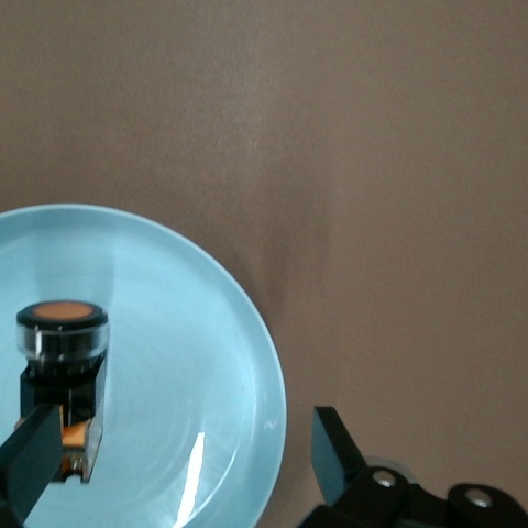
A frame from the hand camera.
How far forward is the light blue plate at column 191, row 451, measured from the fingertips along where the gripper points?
3.4 cm

